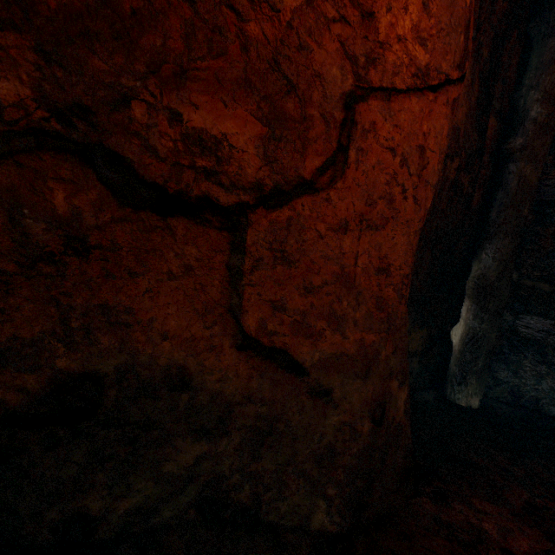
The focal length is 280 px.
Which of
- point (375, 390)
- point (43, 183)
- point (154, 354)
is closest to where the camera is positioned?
point (43, 183)

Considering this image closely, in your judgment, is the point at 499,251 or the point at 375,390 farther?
the point at 499,251

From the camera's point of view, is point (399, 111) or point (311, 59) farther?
point (399, 111)

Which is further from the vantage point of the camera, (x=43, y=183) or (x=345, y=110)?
(x=345, y=110)

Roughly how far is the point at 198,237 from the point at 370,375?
42.4 inches

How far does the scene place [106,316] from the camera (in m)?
1.02

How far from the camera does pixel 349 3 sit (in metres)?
1.19

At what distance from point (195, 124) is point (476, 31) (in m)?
2.85

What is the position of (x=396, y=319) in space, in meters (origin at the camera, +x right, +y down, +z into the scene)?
(0.69, 0.24, 1.60)

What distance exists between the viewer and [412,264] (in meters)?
1.77

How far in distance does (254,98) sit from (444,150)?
1331mm

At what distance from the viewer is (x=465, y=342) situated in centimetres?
290

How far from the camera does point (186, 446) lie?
1.16 meters

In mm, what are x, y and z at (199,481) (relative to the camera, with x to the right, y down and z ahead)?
(-327, 860, 1169)

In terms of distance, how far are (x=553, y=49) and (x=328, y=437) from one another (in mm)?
3928

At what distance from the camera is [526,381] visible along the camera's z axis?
10.4 feet

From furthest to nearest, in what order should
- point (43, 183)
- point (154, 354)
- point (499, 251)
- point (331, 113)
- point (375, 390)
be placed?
point (499, 251) > point (375, 390) > point (331, 113) > point (154, 354) > point (43, 183)

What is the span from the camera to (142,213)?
3.41 ft

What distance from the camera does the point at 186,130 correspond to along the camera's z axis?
106 cm

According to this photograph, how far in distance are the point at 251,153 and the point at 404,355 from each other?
4.41 feet

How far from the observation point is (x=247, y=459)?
1.23 m

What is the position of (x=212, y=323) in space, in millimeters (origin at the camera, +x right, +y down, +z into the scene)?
(-277, 199, 1188)

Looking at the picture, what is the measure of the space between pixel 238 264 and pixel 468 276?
124 inches
